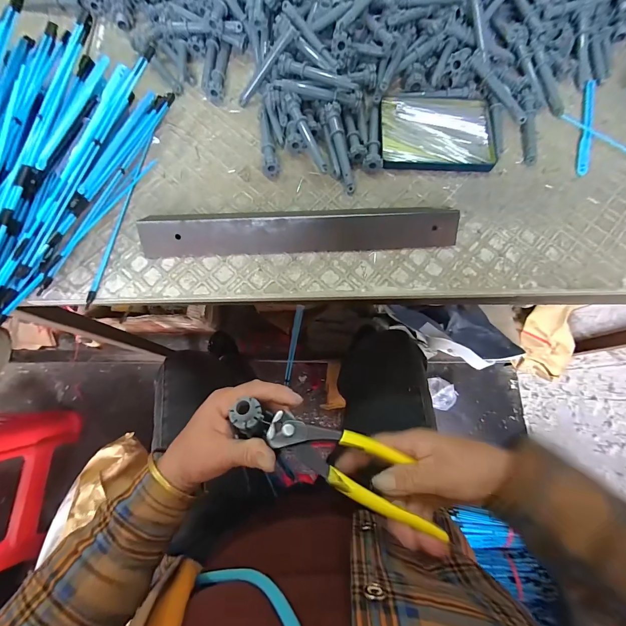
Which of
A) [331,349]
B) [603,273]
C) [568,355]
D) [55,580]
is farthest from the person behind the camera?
[331,349]

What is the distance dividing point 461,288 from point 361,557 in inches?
9.89

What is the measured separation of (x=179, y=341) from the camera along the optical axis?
3.339ft

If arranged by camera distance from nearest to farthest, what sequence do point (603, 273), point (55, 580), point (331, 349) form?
1. point (55, 580)
2. point (603, 273)
3. point (331, 349)

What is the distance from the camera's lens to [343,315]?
3.255 ft

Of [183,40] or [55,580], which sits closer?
[55,580]

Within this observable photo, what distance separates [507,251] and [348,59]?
11.01 inches

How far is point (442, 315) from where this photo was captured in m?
1.008

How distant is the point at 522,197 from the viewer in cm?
34.2

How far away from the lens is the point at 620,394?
69.6 centimetres

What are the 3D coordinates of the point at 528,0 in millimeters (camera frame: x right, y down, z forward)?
(265, -385, 377)

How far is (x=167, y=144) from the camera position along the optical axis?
1.161 feet

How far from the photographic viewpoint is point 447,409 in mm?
1016

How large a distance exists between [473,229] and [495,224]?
0.085 ft

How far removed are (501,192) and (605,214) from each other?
0.370 ft

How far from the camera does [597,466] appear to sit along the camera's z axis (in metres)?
0.746

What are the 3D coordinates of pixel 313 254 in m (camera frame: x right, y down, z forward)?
(0.001, -0.061, 0.319)

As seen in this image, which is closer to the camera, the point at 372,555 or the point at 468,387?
the point at 372,555

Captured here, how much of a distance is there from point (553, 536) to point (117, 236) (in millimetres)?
466

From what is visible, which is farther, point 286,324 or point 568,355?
point 286,324

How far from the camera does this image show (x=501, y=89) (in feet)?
1.219

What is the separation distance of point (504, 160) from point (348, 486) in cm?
38.3

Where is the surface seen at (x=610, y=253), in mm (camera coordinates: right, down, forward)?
(312, -63, 322)
